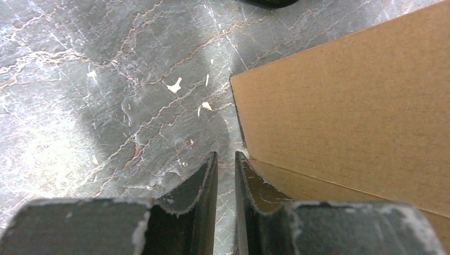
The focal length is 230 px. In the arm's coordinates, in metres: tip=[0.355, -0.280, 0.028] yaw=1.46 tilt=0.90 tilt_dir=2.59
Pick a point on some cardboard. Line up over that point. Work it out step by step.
Cardboard: at (343, 106)
Where the gripper would land: (214, 152)
Error right in the image: about 0.002 m
Error up in the image: about 0.031 m
Image right, in the arm's axes = (cos(yaw), sin(yaw)) = (cos(1.46), sin(1.46)) = (0.111, 0.994)
Image up, in the arm's axes = (-sin(yaw), cos(yaw)) = (-0.994, 0.111)
Move = error right * image right + error up * image up = 0.002 * (0.111, 0.994) + 0.031 * (-0.994, 0.111) = (-0.031, 0.005) m
Target = tip + move = (0.355, -0.280) + (-0.031, 0.005) = (0.324, -0.275) m
Distance to move = sqrt((-0.031)^2 + 0.005^2) = 0.031 m
Already lined up (within 0.02 m)? 0.031 >= 0.02, so no
